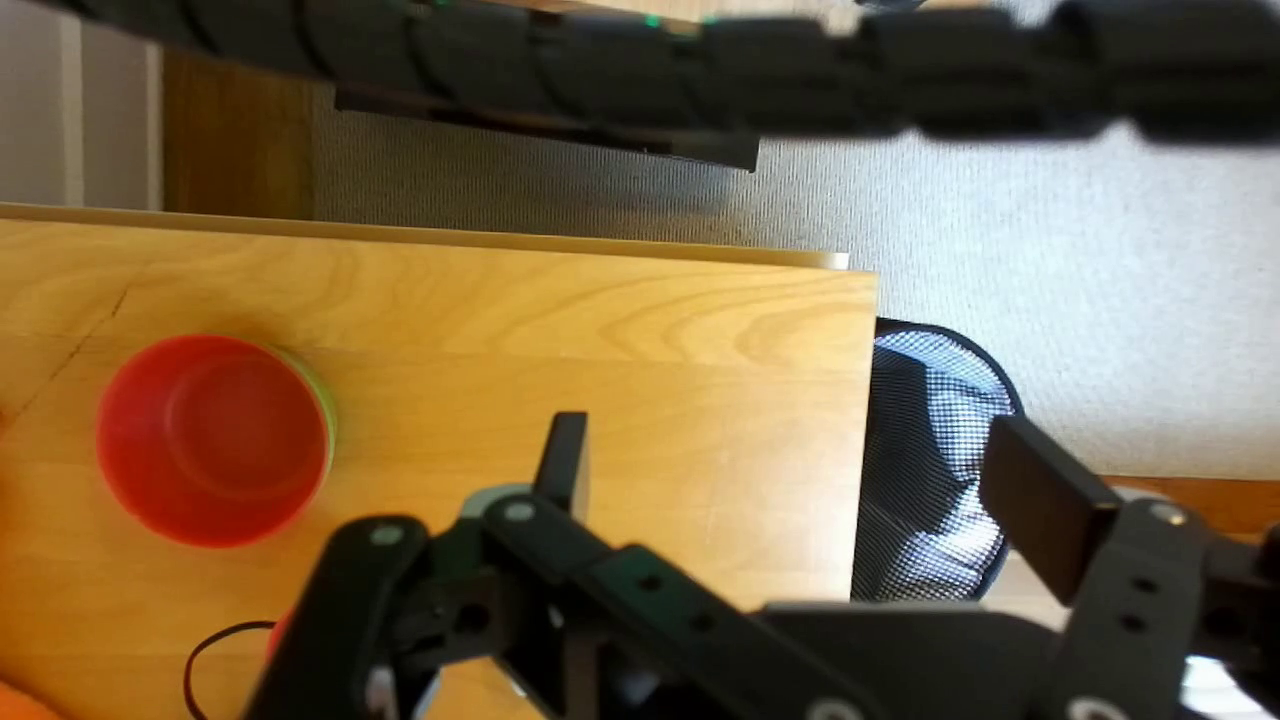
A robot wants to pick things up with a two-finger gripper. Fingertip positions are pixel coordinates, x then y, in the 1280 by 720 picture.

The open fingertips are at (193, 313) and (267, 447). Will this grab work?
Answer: Yes

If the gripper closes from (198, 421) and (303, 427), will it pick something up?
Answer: No

